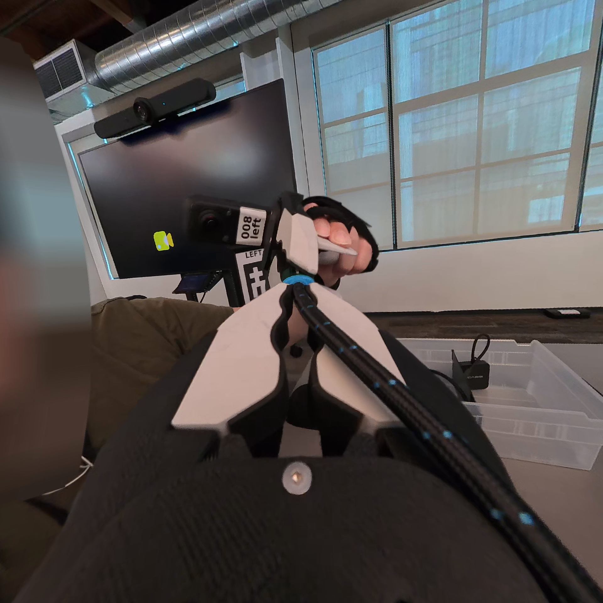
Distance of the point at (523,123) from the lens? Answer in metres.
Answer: I'd say 2.225 metres.
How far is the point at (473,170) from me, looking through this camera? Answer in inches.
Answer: Its depth is about 95.4 inches.
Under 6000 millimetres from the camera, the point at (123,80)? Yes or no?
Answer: yes
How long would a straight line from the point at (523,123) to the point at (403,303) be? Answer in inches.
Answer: 74.2 inches or so.
